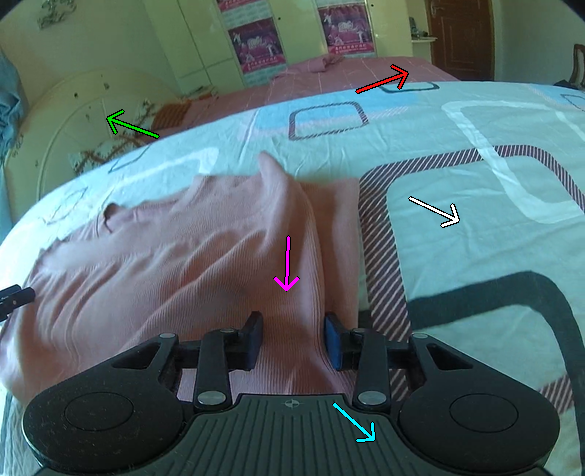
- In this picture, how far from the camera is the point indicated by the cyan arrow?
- 4.4 cm
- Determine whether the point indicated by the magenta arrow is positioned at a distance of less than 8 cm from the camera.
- No
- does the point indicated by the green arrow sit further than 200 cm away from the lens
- No
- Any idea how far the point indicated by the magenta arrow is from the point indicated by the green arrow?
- 173.0 cm
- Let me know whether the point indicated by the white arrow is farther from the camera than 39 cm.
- No
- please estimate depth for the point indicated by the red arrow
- 103.1 cm
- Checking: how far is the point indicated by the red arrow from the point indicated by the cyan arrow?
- 144.4 cm
